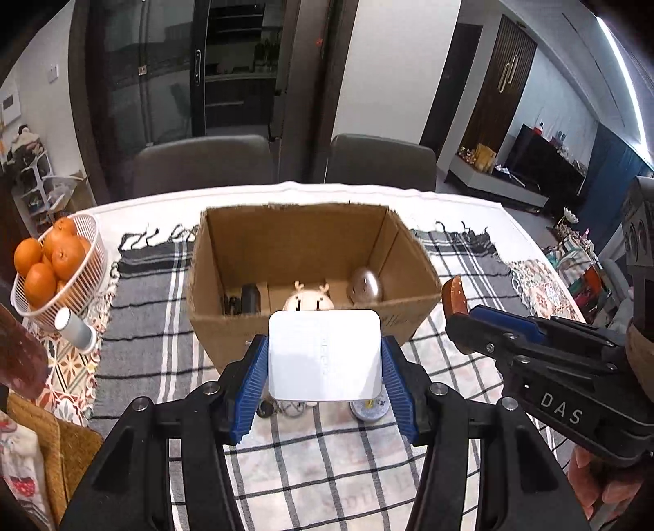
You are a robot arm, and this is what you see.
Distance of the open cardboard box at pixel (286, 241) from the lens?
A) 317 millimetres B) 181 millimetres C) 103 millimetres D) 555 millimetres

A) 317 millimetres

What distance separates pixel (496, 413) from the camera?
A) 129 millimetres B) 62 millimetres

B) 62 millimetres

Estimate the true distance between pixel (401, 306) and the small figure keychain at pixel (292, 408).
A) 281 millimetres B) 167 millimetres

B) 167 millimetres

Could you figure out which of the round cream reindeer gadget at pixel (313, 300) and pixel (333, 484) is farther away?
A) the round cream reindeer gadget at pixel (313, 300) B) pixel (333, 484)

A) the round cream reindeer gadget at pixel (313, 300)

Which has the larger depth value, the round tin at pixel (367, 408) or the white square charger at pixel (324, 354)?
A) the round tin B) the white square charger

A) the round tin

